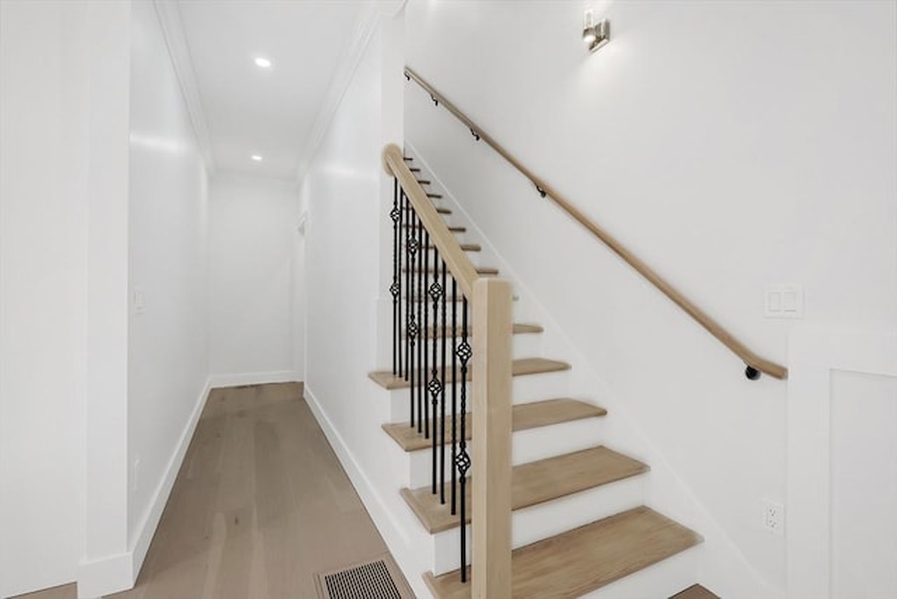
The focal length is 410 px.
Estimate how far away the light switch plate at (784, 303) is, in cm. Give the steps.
Edges: (764, 301), (803, 301)
Real size ≈ 13.6 cm
Size in pixels = 803 − 764 = 39 px
Distance from the camera = focal length × real size / size in pixels = 410 × 13.6 / 39 = 143.0 cm
